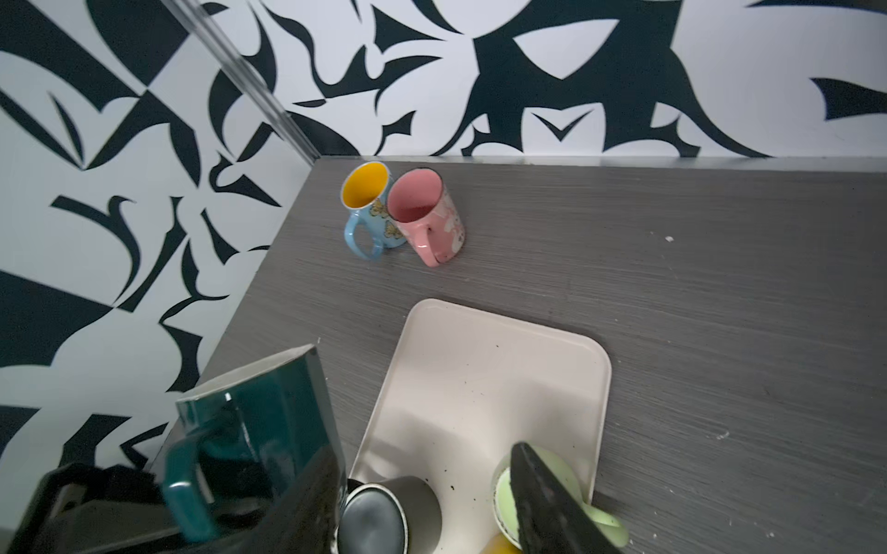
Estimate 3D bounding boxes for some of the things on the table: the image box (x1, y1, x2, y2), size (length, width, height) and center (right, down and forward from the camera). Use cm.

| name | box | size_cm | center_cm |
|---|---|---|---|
| pink mug | [388, 168, 465, 267] | [10.0, 8.4, 11.6] | [-1.7, -7.4, 47.0] |

